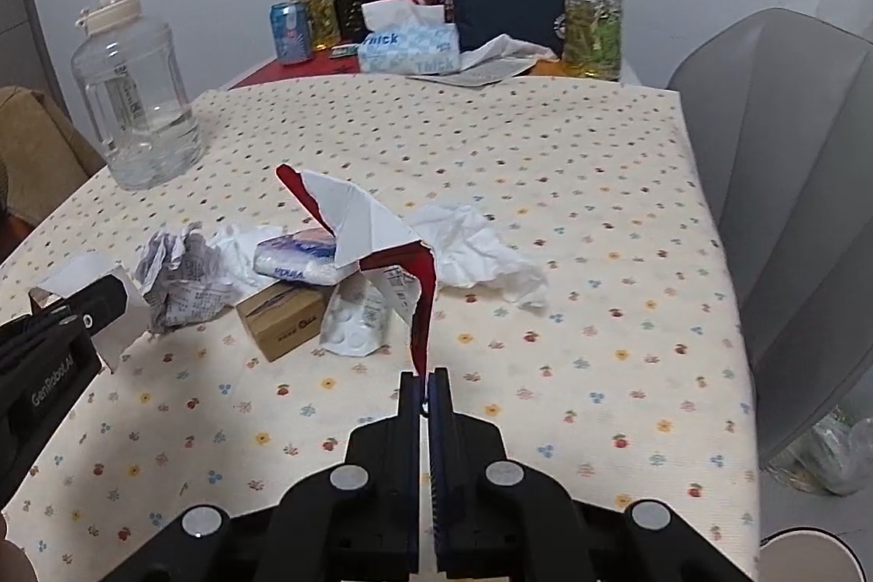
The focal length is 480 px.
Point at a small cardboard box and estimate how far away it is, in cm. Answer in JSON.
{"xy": [281, 318], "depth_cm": 25.7}
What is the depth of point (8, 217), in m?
0.551
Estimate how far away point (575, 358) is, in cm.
24.7
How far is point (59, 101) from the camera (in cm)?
140.9
